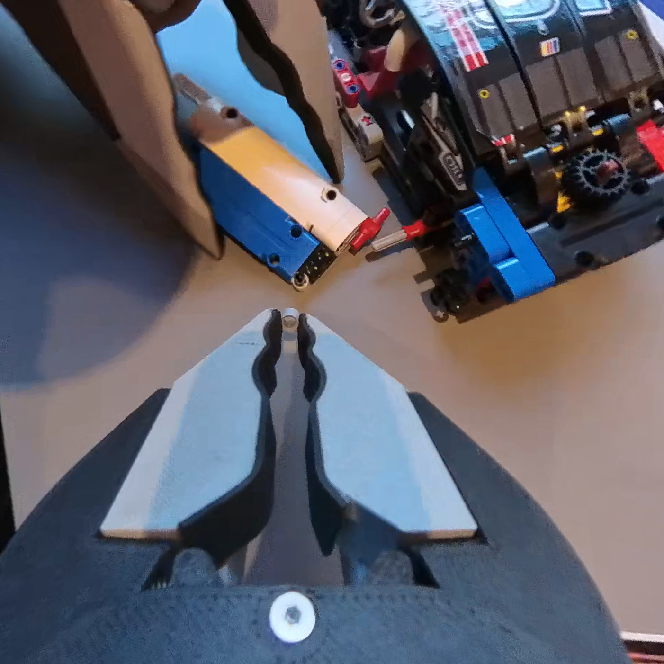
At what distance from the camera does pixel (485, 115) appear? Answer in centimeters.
14.2 cm

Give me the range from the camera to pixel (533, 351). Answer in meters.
0.184 m

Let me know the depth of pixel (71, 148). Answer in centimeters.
20.5 cm

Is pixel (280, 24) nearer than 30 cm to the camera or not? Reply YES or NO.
YES

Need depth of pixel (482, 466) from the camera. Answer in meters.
0.079 m

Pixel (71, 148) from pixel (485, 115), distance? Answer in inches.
8.3 in

